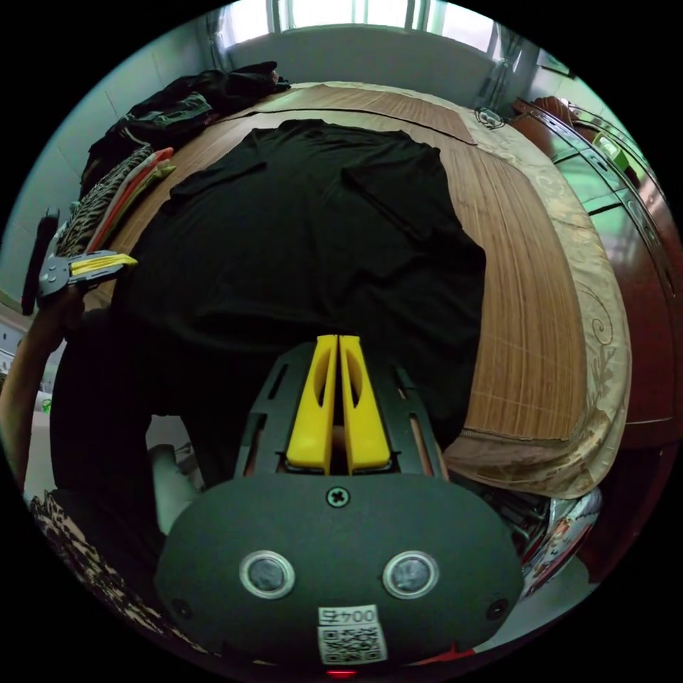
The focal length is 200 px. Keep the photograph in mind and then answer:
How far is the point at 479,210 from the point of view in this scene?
25.3 centimetres

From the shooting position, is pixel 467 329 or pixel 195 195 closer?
pixel 467 329

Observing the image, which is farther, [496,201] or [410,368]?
[496,201]

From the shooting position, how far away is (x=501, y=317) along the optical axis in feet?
0.668

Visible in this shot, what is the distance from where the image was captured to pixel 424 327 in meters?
0.192

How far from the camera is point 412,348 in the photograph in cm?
18.7

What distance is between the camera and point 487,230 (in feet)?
0.793

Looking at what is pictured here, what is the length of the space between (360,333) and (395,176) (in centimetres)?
28.5

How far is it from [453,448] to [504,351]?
0.130 meters

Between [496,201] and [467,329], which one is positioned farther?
[496,201]

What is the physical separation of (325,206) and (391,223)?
0.091m

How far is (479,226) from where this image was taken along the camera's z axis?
24.3 cm

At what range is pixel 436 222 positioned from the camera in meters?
0.228

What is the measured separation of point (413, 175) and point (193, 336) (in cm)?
41.4

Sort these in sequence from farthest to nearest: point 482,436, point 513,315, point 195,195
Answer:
point 195,195 > point 513,315 > point 482,436

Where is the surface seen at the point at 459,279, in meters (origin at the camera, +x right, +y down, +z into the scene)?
(0.141, -0.080, 0.208)

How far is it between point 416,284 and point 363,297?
0.063 metres

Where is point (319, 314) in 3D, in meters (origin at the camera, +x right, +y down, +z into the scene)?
(-0.024, -0.031, 0.192)

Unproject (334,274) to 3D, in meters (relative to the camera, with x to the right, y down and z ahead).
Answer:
(-0.009, -0.077, 0.203)

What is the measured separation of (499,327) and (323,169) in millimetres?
359

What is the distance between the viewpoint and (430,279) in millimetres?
206

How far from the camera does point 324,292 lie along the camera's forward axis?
7.80 inches

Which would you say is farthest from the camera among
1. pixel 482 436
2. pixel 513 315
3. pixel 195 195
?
pixel 195 195
